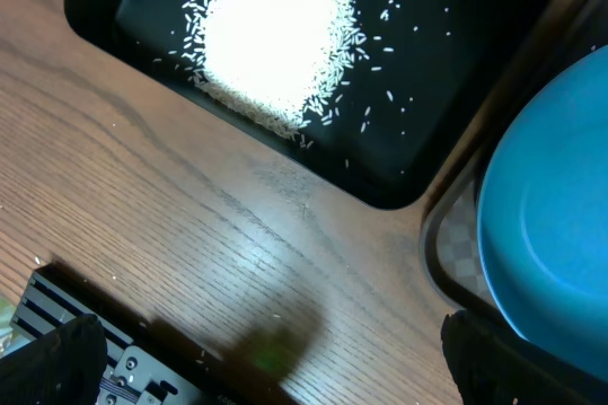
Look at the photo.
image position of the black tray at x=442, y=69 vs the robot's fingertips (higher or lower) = Higher.
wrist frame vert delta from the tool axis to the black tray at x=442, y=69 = Up: 5 cm.
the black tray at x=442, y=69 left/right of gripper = Right.
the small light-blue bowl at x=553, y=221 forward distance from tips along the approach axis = 14 cm.
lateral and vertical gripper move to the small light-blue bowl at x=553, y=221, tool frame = Right: 19 cm, down: 4 cm.
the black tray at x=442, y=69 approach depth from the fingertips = 19 cm.
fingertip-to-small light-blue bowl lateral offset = Right: 19 cm.
